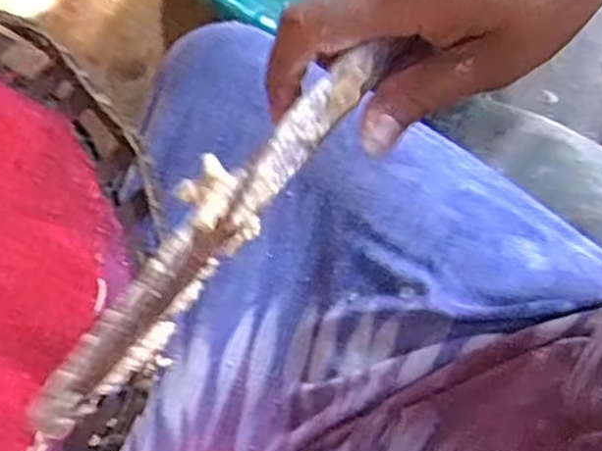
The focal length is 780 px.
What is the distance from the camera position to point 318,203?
1.786 ft

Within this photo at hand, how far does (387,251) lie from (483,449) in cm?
14.8

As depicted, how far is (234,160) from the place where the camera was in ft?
1.812

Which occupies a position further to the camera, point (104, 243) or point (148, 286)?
point (104, 243)

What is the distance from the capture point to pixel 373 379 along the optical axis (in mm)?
507

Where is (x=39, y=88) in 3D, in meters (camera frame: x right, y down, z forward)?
(-0.170, -0.089, 0.521)

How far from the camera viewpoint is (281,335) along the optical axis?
1.773ft

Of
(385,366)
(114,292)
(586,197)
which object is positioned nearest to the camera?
(114,292)

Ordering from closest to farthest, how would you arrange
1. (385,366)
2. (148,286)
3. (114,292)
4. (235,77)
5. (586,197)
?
1. (148,286)
2. (114,292)
3. (385,366)
4. (235,77)
5. (586,197)

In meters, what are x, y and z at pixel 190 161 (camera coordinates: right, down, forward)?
(-0.077, -0.045, 0.552)

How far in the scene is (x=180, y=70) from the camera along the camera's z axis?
1.909 ft

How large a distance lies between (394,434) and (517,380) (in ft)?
0.281

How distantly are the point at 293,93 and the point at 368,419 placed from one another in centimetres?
27.5

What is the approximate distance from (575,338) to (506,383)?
5.1 cm

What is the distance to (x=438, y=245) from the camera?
0.524 meters

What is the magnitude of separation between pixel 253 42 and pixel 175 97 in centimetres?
7.1

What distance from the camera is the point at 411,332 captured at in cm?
50.8

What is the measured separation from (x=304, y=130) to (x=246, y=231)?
0.042 metres

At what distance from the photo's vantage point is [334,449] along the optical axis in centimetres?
50.1

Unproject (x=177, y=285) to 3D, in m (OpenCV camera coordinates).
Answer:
(-0.037, 0.018, 0.235)

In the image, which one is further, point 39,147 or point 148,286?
point 39,147

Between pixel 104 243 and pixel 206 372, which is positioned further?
pixel 206 372

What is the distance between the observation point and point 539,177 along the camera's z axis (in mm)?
659
